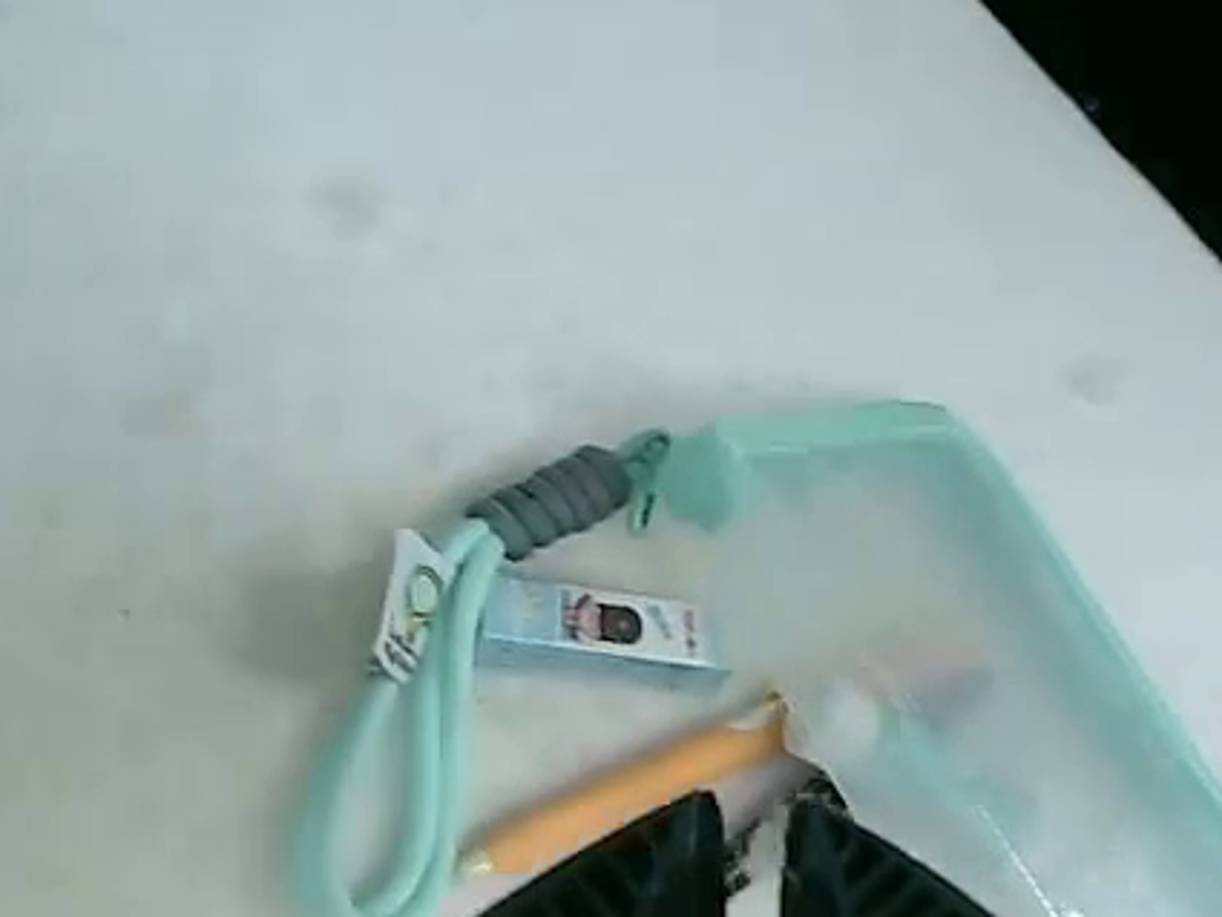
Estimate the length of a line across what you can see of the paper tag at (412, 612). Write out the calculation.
Physical size ≈ 3.0 cm
Edges: (399, 679), (426, 541)
Size in pixels = sqrt((426 - 399)^2 + (679 - 541)^2) = 141 px
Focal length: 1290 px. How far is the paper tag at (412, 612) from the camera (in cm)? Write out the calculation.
Distance from the camera = focal length * physical size / size in pixels = 1290 * 3.0 / 141 = 27.4 cm
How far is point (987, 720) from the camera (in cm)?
34.2
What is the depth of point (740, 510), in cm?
33.2
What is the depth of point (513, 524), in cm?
28.7
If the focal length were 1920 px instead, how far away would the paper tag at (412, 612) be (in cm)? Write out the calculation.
Distance from the camera = focal length * physical size / size in pixels = 1920 * 3.0 / 141 = 40.9 cm
